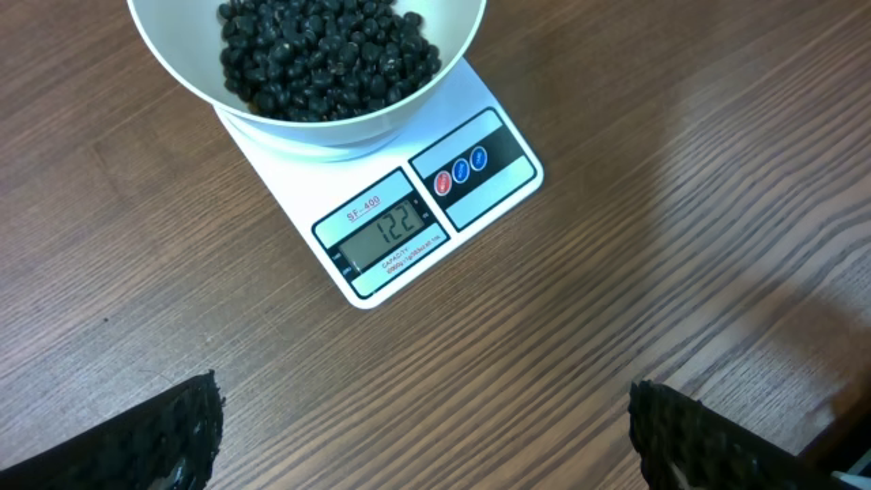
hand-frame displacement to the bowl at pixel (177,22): left 12.9 cm, up 7.7 cm, forward 17.4 cm
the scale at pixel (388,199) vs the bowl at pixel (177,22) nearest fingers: scale
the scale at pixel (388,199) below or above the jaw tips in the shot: above
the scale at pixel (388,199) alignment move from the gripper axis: left 3.0 cm, down 2.2 cm
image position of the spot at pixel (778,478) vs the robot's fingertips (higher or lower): lower
